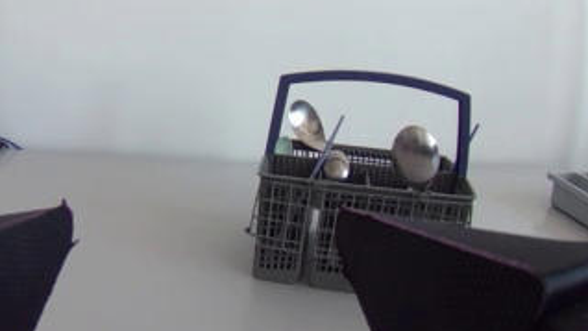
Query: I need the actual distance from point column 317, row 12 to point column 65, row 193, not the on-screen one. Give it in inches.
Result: 21.8 in
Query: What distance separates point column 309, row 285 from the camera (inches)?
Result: 17.1 in
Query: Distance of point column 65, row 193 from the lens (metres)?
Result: 0.562 m
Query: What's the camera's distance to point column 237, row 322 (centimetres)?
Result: 36.2 cm
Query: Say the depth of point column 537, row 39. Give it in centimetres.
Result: 88.6 cm
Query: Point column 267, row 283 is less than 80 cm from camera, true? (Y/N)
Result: Y
